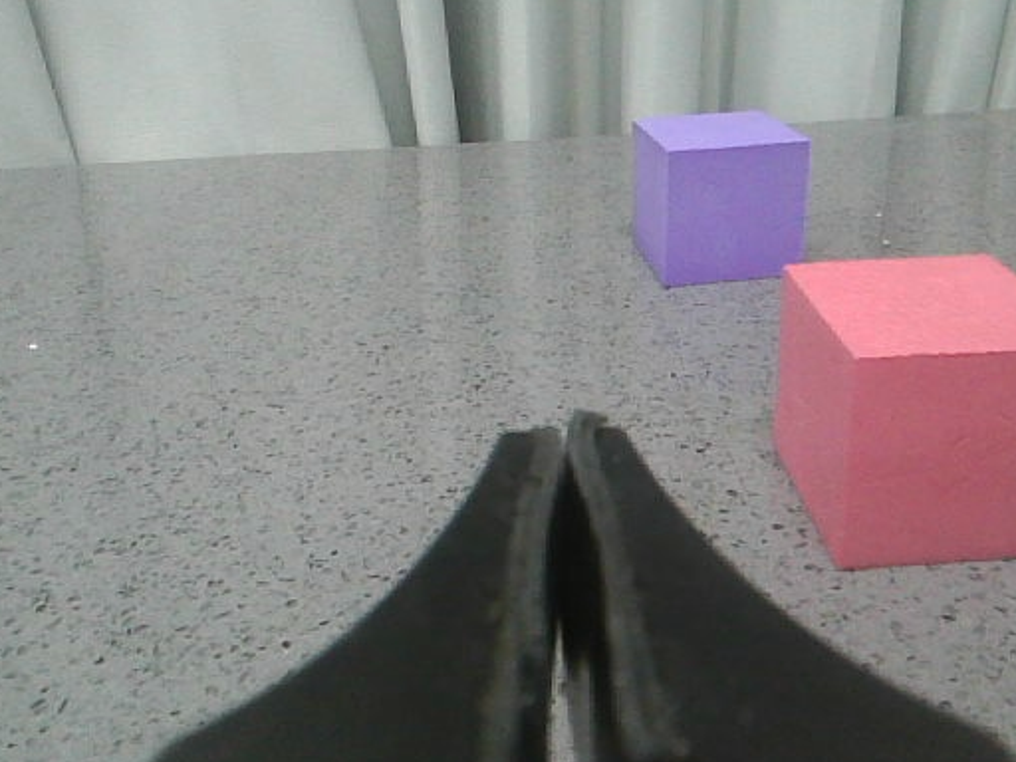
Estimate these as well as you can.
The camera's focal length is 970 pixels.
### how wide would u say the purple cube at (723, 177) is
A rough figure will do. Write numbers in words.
eight centimetres

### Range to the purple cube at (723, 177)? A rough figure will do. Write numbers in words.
forty centimetres

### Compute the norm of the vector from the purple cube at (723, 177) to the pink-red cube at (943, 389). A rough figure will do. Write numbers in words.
eighteen centimetres

